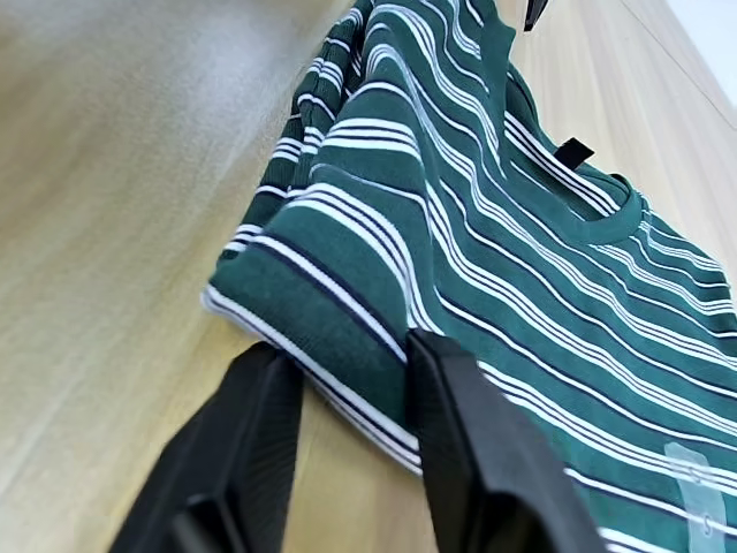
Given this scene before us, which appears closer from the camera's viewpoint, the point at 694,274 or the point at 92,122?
the point at 92,122

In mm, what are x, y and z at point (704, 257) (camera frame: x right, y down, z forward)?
(243, -28, 252)

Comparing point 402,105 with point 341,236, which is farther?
point 402,105

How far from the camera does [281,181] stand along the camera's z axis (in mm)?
119

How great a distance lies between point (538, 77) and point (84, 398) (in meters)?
0.333

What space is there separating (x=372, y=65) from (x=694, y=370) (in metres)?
0.234

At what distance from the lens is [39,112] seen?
10.2cm

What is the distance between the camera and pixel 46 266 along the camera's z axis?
0.091 metres

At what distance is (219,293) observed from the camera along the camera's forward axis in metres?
0.083

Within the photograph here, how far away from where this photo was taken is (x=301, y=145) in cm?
12.7

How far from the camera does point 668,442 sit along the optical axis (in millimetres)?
167

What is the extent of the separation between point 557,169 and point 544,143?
0.018 meters

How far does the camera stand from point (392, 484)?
0.367ft

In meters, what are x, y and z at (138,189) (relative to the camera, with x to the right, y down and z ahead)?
(-0.071, -0.033, 0.107)

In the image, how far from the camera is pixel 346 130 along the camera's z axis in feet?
0.383

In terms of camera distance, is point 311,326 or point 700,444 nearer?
point 311,326

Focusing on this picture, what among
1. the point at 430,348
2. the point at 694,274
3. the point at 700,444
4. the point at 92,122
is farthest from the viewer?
the point at 694,274

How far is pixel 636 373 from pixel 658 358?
2.7 cm

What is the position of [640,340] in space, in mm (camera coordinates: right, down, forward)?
(146, 24, 188)

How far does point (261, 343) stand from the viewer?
8.0 cm

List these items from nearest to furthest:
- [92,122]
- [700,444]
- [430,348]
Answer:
[430,348] → [92,122] → [700,444]

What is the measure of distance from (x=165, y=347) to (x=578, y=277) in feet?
0.625

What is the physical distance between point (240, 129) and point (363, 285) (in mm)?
87
